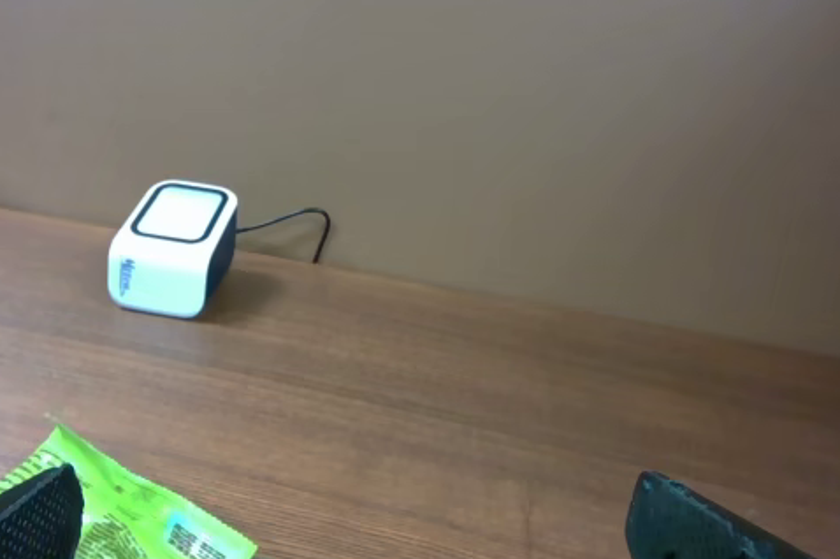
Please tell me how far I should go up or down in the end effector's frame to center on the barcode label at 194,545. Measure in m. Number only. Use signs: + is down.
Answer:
0.148
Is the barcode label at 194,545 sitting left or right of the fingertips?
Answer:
left
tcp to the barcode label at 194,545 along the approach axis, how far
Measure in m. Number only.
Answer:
0.118
